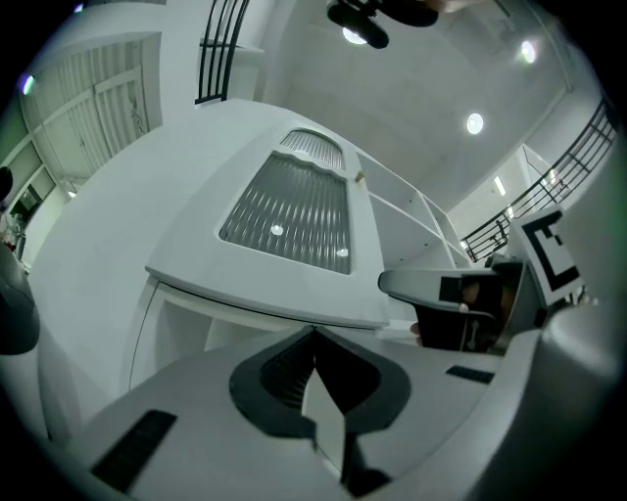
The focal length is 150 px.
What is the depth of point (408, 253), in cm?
53.3
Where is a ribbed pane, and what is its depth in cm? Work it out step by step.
Location: (290, 212)
Edges: (242, 195), (348, 225)
Size in pixels = √((348 - 242)² + (225 - 195)²) = 110 px
Physical size ≈ 17.0 cm
Depth = focal length × physical size / size in pixels = 150 × 17.0 / 110 = 23.2 cm
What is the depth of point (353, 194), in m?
0.289
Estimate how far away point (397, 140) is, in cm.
265.5
